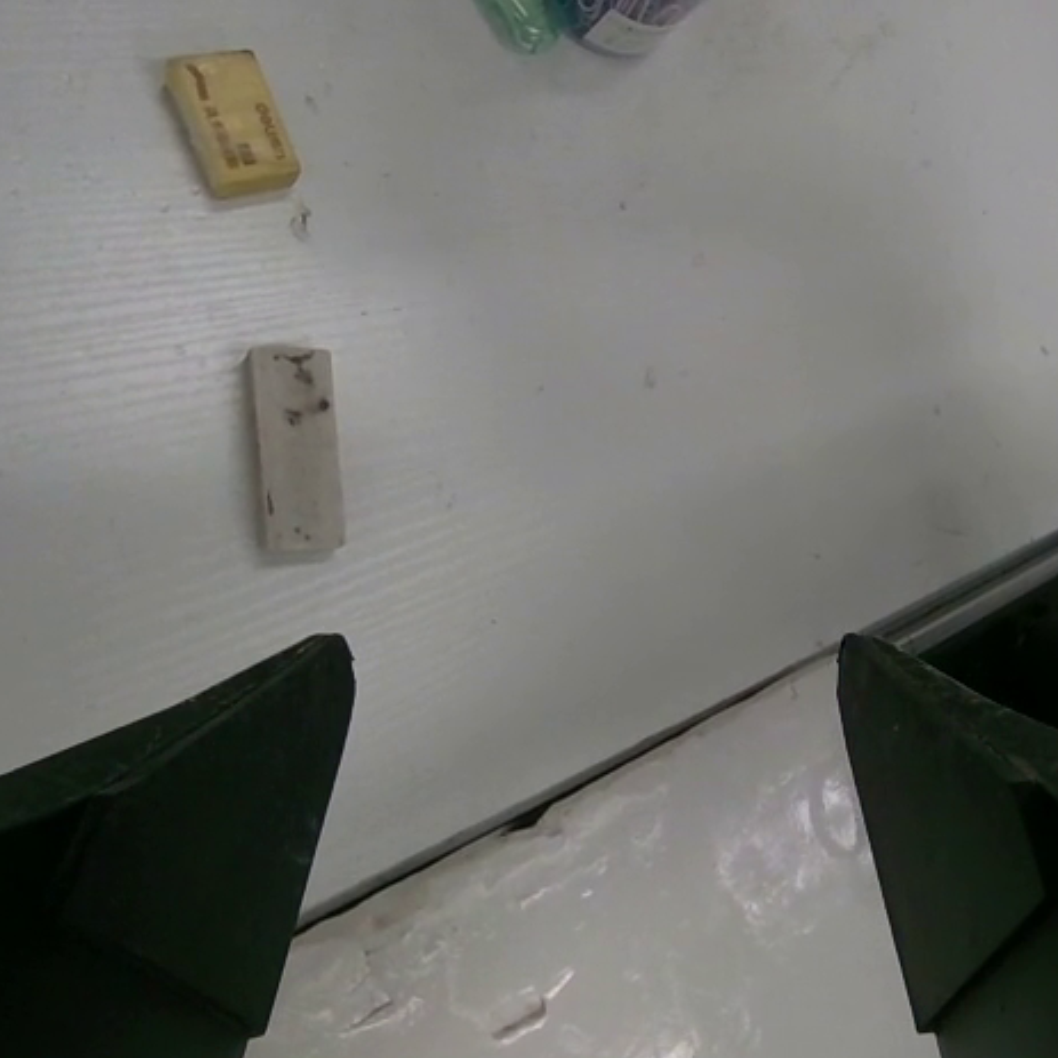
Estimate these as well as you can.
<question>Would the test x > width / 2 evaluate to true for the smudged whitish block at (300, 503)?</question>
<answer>No.</answer>
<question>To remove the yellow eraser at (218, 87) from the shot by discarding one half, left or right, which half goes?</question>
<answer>Left.</answer>
